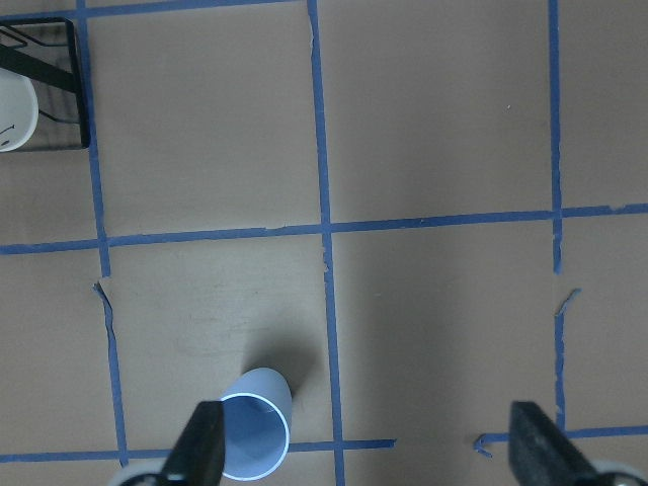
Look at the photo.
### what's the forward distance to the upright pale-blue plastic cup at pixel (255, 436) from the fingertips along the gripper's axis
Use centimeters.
Roughly 30.3 centimeters ahead of the tips.

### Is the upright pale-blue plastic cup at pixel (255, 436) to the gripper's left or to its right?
Left, as far as I can tell.

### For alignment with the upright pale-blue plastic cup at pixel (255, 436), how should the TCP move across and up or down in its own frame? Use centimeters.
It's 8.5 centimeters to the left and 17.2 centimeters down.

